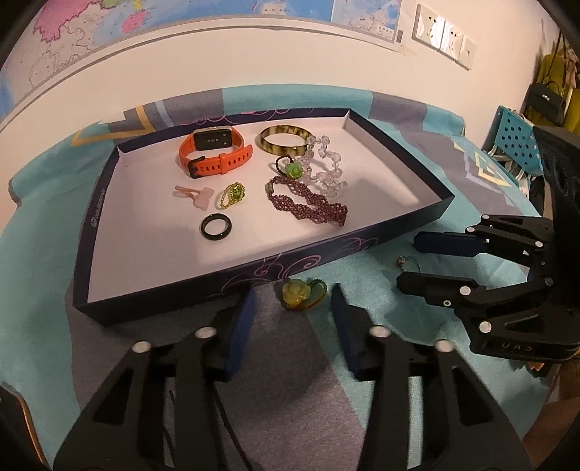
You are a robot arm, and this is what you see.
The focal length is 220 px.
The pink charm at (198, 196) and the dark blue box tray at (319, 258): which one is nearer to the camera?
The dark blue box tray

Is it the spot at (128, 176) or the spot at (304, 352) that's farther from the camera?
The spot at (128, 176)

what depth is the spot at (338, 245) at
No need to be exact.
Around 0.13 m

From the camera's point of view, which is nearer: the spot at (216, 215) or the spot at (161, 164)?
The spot at (216, 215)

